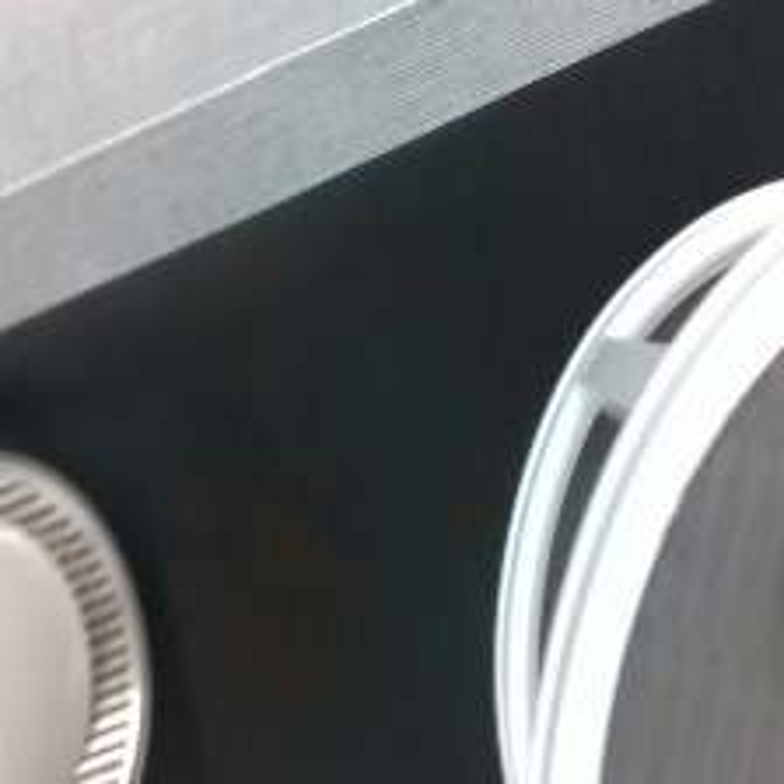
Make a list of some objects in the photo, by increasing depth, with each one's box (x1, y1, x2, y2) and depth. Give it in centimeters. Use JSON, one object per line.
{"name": "white round rack", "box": [497, 186, 784, 784], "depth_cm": 25.0}
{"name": "gray woven placemat", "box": [0, 0, 707, 329], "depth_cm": 42.4}

